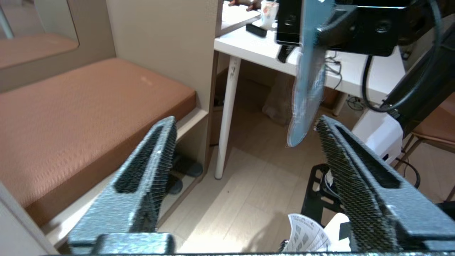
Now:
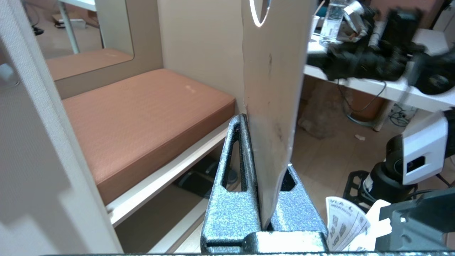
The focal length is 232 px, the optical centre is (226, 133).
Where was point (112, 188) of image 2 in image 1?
[58, 199]
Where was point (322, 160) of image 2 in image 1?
[286, 147]
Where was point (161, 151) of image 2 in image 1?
[114, 153]
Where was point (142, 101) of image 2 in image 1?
[90, 97]
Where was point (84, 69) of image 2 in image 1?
[16, 59]
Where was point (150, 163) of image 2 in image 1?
[102, 168]
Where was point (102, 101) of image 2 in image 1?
[42, 98]
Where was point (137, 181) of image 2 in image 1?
[88, 189]
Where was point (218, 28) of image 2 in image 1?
[173, 15]
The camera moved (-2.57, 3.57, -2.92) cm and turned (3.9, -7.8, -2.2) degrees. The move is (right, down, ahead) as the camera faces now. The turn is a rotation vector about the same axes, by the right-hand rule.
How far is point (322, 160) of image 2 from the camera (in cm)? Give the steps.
Same point in image 1: (286, 147)
Lens distortion: small
With the camera's turn undone = (286, 147) rotated by (-3.9, 7.8, 2.2) degrees = (321, 167)
Parallax in y = 167 - 160 = 7 px, too small to triangulate
Estimated depth: about 145.6 cm
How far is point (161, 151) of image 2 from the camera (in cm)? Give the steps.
Same point in image 1: (114, 153)
Lens distortion: small
With the camera's turn undone = (114, 153) rotated by (-3.9, 7.8, 2.2) degrees = (149, 164)
Parallax in y = 164 - 151 = 13 px
Pixels from centre = 164 - 133 = 31 px
Depth = (focal length * move down - pixels from centre * move ahead) / parallax = (232 * 3.57 - 31 * (-2.92)) / 13 = (828.24 - (-90.52)) / 13 = 918.76 / 13 = 70.7 cm
